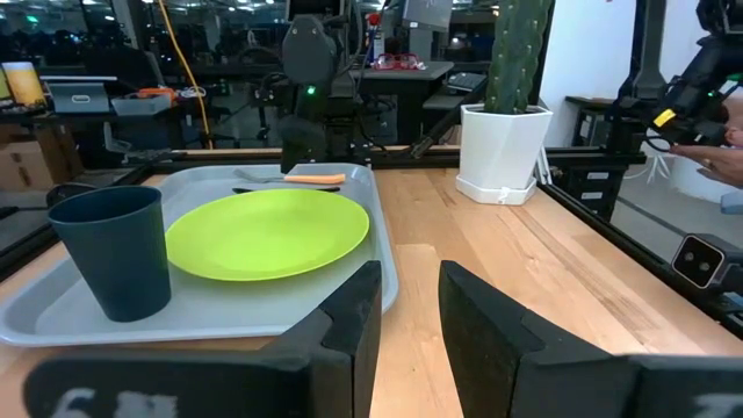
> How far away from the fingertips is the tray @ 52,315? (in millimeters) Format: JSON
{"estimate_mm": 392}
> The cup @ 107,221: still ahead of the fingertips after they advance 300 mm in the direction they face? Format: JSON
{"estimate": false}
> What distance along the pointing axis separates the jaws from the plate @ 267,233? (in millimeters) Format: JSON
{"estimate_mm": 350}
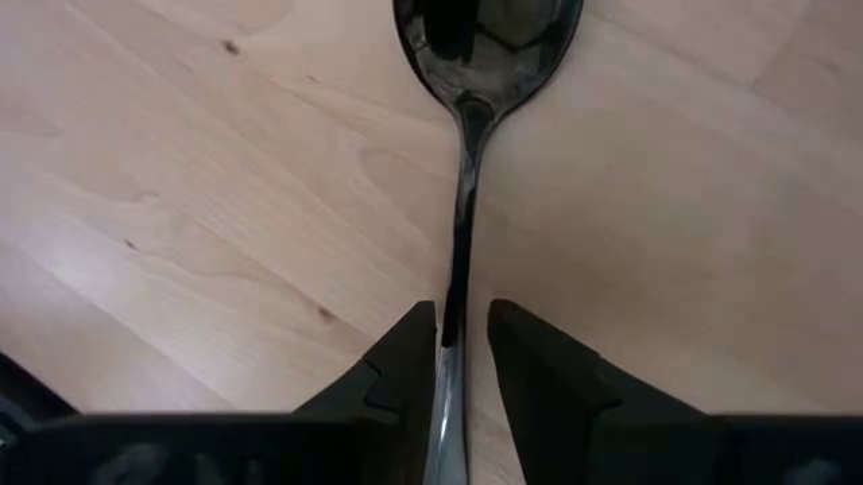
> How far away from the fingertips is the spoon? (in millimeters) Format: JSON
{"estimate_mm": 62}
